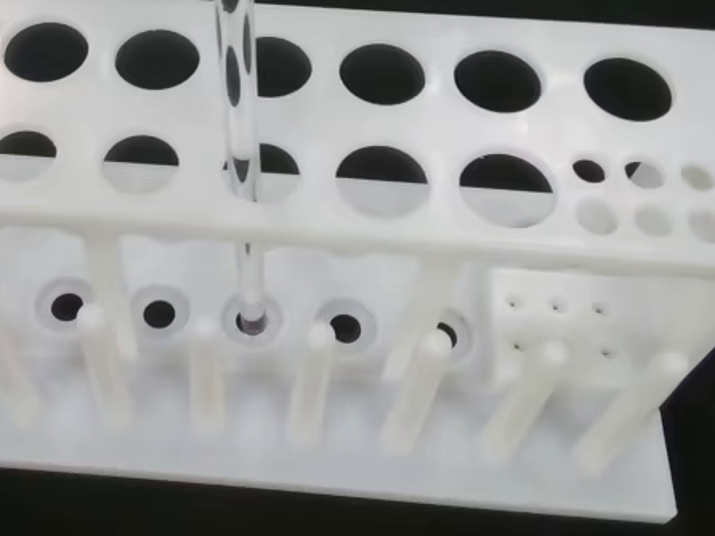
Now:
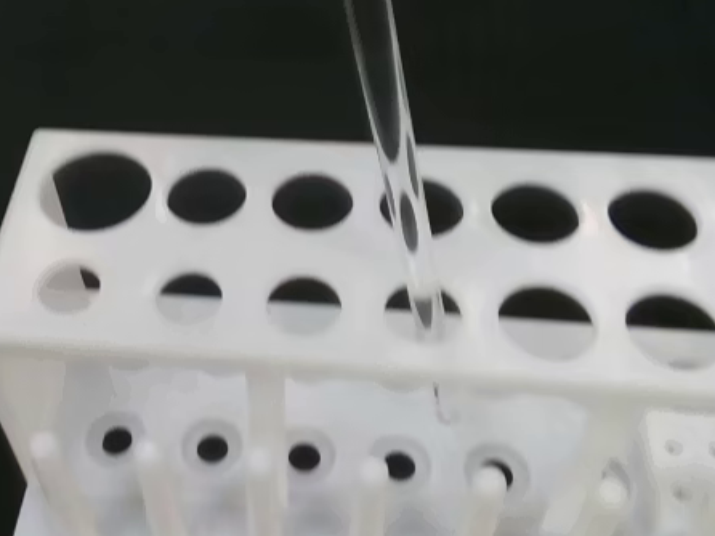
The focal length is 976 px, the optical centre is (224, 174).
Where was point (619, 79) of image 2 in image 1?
out of view
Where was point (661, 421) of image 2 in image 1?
[504, 277]
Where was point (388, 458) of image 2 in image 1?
[240, 313]
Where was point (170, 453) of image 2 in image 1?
[20, 311]
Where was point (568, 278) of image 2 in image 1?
[408, 139]
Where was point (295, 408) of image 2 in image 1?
[149, 267]
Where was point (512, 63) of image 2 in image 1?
out of view
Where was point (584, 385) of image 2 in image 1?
[411, 244]
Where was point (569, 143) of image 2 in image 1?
[444, 2]
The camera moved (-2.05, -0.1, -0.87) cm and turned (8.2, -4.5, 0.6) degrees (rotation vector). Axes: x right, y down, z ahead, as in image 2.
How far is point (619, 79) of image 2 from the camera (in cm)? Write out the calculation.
In image 1: out of view, so can't triangulate
Depth by eye ≈ 40.1 cm
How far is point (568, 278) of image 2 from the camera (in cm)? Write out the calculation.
In image 1: (408, 139)
Lens distortion: small
Corrected for the turn = (408, 139) rotated by (-8.2, 4.5, -0.6) degrees = (490, 277)
Disparity in x = 490 - 568 = -78 px
Pixels from centre = 490 - 224 = 266 px
Depth = (focal length * move right - pixels from centre * move ahead) / disparity = (976 * (-2.05) - 266 * (-0.87)) / (-78) = (-2000.8 - (-231.42)) / (-78) = -1769.38 / (-78) = 22.7 cm
